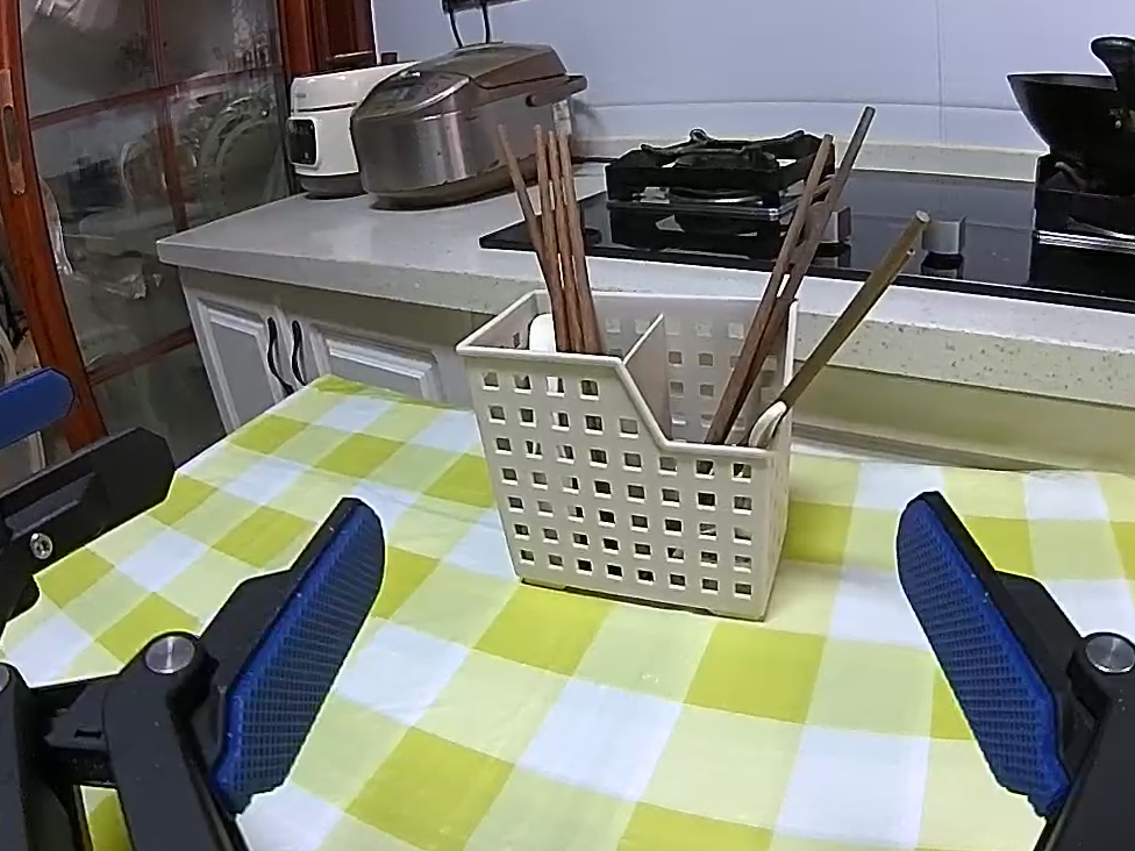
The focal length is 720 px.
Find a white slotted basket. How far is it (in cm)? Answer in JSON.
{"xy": [607, 492], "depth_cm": 33.7}
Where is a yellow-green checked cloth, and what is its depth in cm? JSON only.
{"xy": [555, 822], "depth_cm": 23.6}
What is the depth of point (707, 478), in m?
0.313
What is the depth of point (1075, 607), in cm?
30.8
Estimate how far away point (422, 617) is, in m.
0.358
